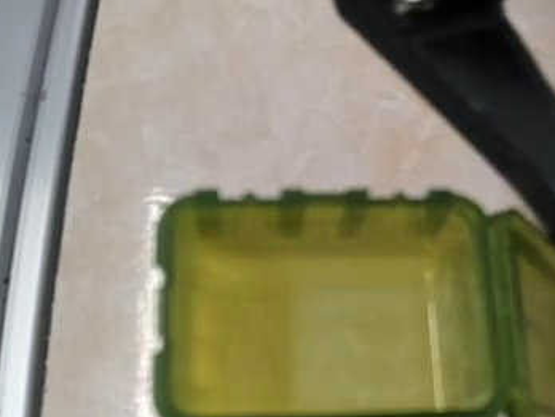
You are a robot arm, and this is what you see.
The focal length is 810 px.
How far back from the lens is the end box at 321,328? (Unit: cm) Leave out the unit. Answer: 9.5
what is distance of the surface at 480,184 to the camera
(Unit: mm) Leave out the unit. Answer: 260
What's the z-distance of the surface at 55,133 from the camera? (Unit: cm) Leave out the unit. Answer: 29.2
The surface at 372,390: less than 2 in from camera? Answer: No
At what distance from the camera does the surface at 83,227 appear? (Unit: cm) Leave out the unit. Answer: 27.4
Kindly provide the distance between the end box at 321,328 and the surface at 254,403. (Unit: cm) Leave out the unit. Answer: 1.2
